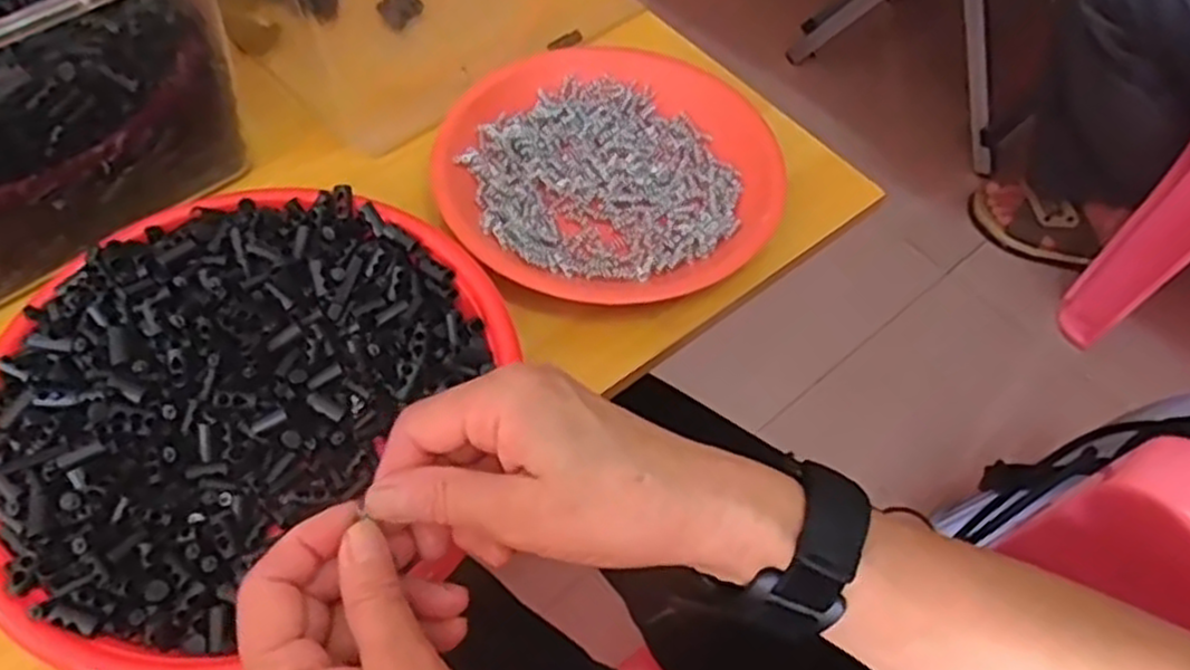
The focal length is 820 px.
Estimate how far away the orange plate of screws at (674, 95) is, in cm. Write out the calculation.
Endpoints: (429, 174), (786, 174)
Physical span ~ 20.7 cm
Apparent span = 786 - 429 = 357 px
Depth = focal length * physical span / apparent span = 820 * 20.7 / 357 = 47.5 cm
